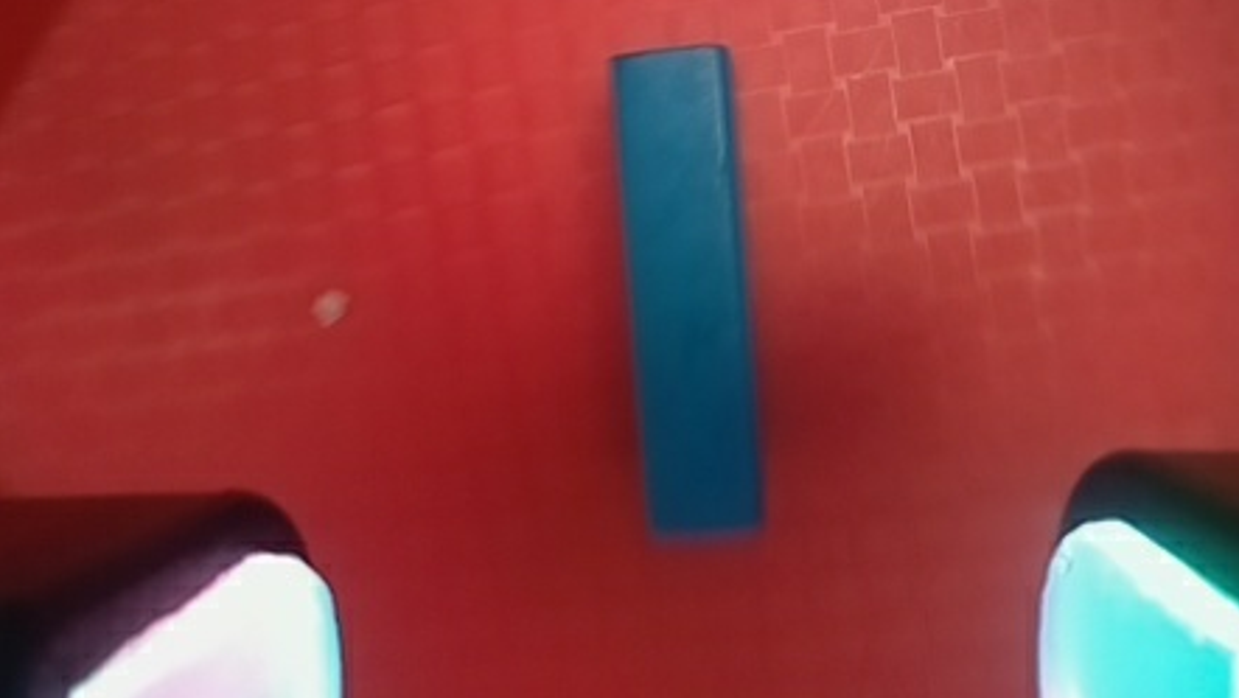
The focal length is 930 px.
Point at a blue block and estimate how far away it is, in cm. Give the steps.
Position in the image: (674, 93)
Edge pixels: (669, 52), (709, 533)
Apparent span = √((709 - 669)² + (533 - 52)²) = 483 px
Real span ≈ 5.9 cm
Distance from the camera = focal length × real span / apparent span = 930 × 5.9 / 483 = 11.4 cm
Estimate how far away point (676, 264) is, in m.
0.115
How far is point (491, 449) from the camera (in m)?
0.146
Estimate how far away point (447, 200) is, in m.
0.146
